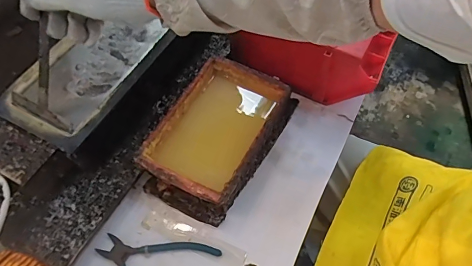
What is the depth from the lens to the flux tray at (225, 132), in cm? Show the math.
Opposite edges: (259, 72), (170, 206)
Real size across the view ≈ 22.3 cm
Size in the image = √((259 − 170)² + (206 − 72)²) = 161 px
Focal length ≈ 380 px
Depth = focal length × real size ÷ size in the image = 380 × 22.3 ÷ 161 = 52.6 cm
